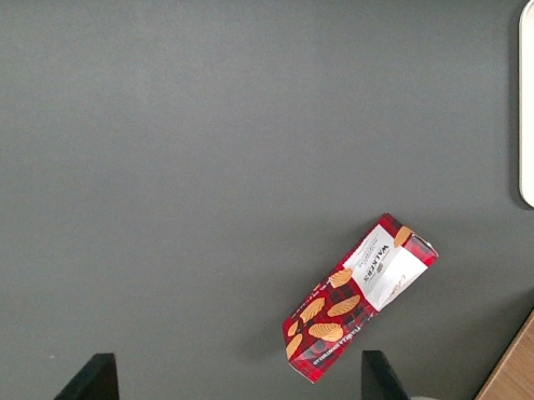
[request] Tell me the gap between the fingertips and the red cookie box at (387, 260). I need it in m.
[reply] It measures 0.346 m.
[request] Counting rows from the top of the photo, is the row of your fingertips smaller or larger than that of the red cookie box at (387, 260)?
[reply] The row number is larger for the fingertips.
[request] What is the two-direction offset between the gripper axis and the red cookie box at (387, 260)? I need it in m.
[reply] It's 0.151 m to the right and 0.043 m down.
